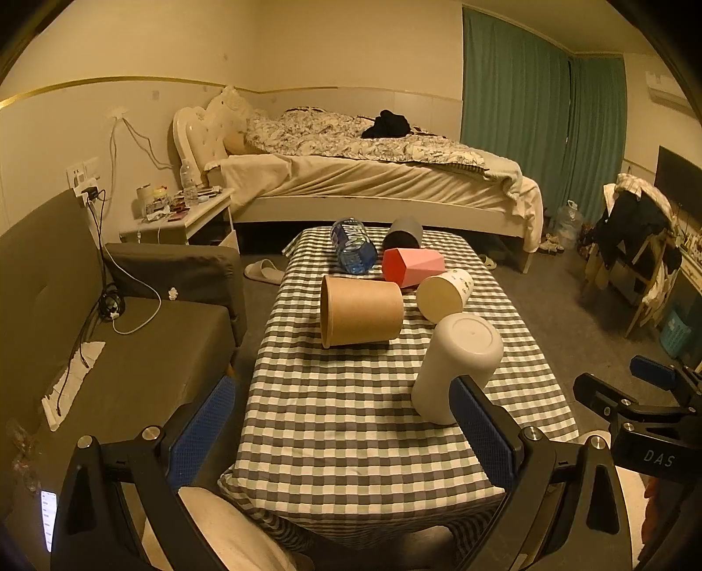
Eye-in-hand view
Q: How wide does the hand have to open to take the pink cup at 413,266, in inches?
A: It measures about 2.4 inches.
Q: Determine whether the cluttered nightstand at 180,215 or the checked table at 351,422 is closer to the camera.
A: The closer one is the checked table.
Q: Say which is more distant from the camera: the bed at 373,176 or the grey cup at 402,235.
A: The bed, I'd say.
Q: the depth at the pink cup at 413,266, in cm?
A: Around 39.7 centimetres.
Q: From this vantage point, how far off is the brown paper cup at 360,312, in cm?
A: Roughly 28.8 centimetres.
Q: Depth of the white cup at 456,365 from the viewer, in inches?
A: It's about 7.8 inches away.
